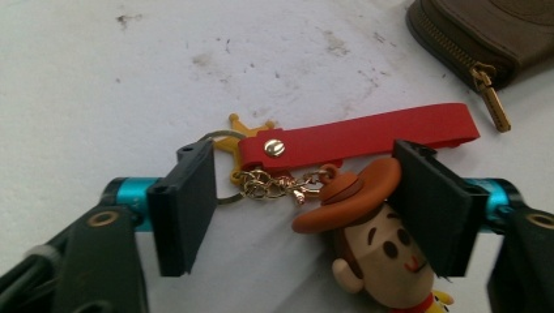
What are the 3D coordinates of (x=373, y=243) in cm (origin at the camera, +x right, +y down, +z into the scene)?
(2.7, 2.4, 7.8)

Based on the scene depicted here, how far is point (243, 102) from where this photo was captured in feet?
0.438

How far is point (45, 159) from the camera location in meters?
0.107

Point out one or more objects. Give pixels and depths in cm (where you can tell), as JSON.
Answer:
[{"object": "gold chain", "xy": [275, 184]}, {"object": "brown zip pouch", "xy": [488, 33], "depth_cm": 14.7}, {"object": "red strap", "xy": [365, 133], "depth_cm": 12.1}]

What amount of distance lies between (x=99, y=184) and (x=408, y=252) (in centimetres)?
10.7

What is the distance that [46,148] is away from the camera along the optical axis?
0.110 m

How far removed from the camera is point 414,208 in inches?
3.10

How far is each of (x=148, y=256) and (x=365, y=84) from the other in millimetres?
128

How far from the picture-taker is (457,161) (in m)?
0.134

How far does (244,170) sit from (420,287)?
7.1 centimetres

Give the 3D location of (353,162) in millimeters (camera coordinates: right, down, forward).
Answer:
(33, 3, 124)

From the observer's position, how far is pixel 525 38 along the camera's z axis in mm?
149

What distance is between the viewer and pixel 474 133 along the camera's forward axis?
12.6 centimetres

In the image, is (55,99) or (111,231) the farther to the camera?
(55,99)

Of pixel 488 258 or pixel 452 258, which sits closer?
pixel 452 258

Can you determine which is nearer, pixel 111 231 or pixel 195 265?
pixel 111 231

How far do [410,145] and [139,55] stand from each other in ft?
0.425

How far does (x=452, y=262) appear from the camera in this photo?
0.064 metres
